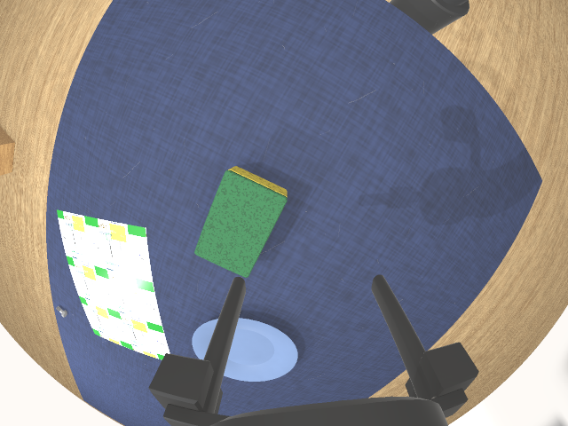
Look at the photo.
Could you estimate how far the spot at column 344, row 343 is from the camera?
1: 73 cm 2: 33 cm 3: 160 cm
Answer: 2
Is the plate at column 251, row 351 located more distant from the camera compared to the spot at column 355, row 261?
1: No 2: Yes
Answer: 2
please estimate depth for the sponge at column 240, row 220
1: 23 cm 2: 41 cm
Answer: 1
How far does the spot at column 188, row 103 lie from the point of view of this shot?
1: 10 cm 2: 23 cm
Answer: 2
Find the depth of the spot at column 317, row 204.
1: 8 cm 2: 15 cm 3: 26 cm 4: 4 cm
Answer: 3
